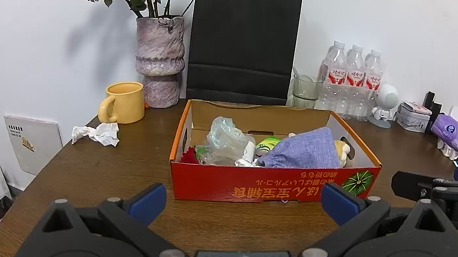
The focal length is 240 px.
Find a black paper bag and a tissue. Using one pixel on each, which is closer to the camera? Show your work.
Black paper bag: at (242, 45), depth ≈ 56.5 cm
Tissue: at (104, 133), depth ≈ 45.6 cm
Compare the depths: 45.6 < 56.5
Answer: tissue
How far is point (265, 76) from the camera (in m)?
0.591
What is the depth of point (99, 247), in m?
0.055
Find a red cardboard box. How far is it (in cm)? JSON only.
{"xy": [195, 182], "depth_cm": 33.1}
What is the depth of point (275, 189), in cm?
34.8
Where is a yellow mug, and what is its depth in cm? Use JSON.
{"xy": [123, 105], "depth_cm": 51.2}
